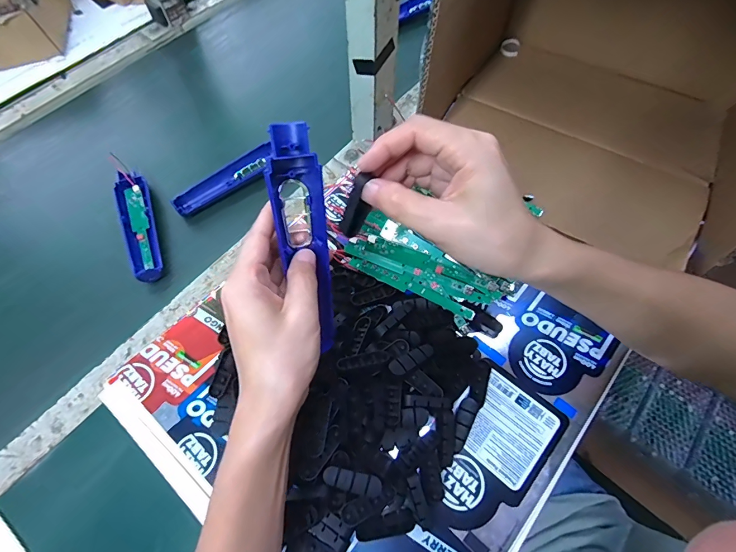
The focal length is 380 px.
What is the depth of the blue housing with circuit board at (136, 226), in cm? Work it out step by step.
Opposite edges: (128, 173), (149, 282)
Physical span: about 13.8 cm
Apparent span = sqrt((149 - 128)^2 + (282 - 173)^2) = 111 px
Depth = focal length * physical span / apparent span = 380 * 13.8 / 111 = 47.2 cm
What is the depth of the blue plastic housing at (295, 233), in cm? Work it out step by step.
Opposite edges: (285, 123), (322, 352)
Physical span: about 17.7 cm
Apparent span = sqrt((322 - 285)^2 + (352 - 123)^2) = 232 px
Depth = focal length * physical span / apparent span = 380 * 17.7 / 232 = 29.0 cm
